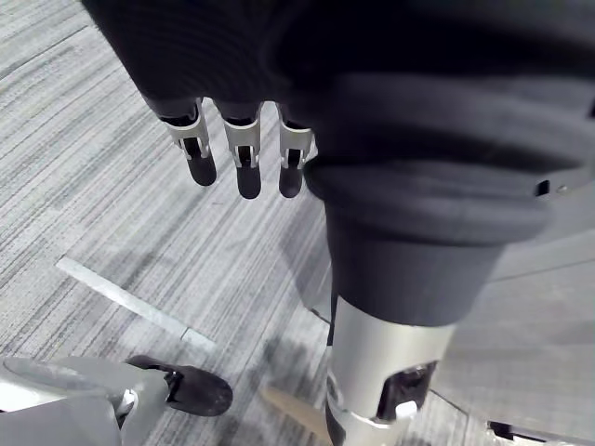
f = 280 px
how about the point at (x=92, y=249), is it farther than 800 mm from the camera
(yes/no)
No.
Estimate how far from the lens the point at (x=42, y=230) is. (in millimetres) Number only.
508
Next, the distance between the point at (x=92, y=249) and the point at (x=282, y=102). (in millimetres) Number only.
600
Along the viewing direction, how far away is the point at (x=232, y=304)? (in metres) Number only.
0.572
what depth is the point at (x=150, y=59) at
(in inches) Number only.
2.7
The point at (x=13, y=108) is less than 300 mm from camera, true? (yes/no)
No.
